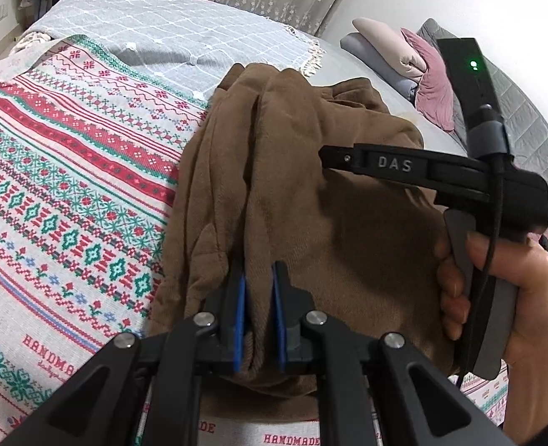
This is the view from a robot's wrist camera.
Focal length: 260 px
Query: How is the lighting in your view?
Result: Bright and fairly even
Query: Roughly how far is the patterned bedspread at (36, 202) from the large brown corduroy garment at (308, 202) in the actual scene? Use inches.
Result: 7.0 inches
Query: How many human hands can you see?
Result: One
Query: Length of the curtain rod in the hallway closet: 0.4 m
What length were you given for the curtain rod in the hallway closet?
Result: The curtain rod's length was given as 0.4 m.
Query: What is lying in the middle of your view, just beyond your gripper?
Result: It is a bunched-up piece of brown fabric, possibly a garment.
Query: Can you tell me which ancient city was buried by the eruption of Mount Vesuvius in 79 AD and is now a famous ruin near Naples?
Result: Pompeii
